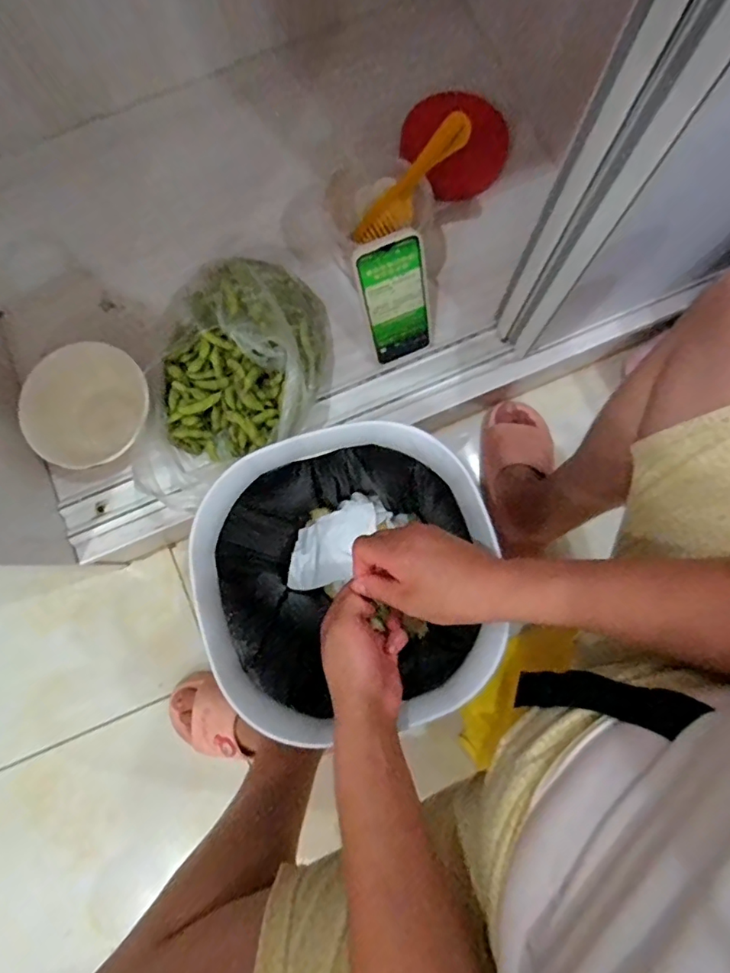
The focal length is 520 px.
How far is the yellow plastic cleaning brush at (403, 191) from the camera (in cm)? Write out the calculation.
Edges: (469, 118), (359, 244)
Physical span across the view ≈ 18.8 cm
Apparent span = √((469 - 359)² + (244 - 118)²) = 167 px
Distance = focal length × physical span / apparent span = 520 × 18.8 / 167 = 58.5 cm
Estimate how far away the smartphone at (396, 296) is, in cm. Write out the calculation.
Edges: (383, 236), (413, 353)
Physical span across the view ≈ 14.0 cm
Apparent span = √((413 - 383)² + (353 - 236)²) = 121 px
Distance = focal length × physical span / apparent span = 520 × 14.0 / 121 = 60.2 cm
